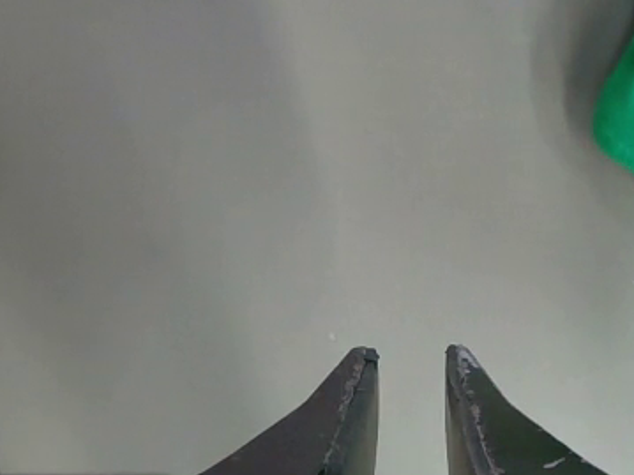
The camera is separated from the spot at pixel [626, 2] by 25.9 centimetres.
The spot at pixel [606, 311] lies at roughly 28.8 centimetres from the camera.
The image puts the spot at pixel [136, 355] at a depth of 26.6 centimetres.
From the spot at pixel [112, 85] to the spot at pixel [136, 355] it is 9.7 centimetres.
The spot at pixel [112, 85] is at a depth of 24.4 centimetres.
